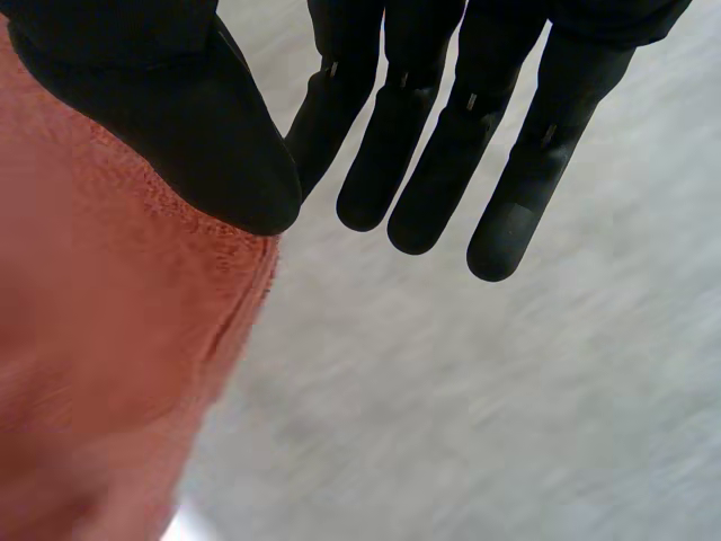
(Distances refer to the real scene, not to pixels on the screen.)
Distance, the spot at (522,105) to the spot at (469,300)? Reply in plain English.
The distance is about 26.4 centimeters.
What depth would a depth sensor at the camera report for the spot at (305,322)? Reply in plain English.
54.1 centimeters from the camera.
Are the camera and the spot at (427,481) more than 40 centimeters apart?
Yes
